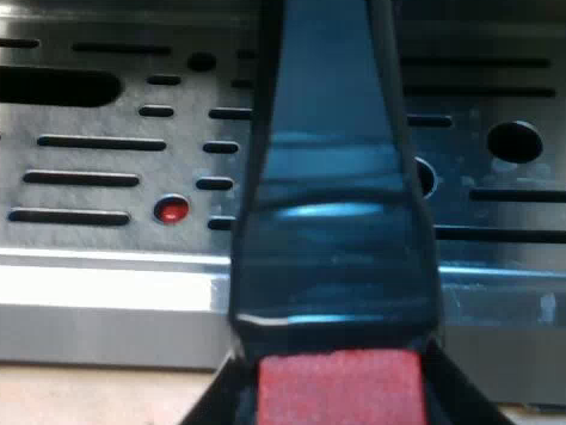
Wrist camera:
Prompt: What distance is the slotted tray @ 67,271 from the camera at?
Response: Around 8.8 in

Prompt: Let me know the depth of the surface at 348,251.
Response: Around 3.5 in

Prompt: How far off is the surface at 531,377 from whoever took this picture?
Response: Around 8.8 in

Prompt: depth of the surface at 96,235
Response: Around 9.1 in

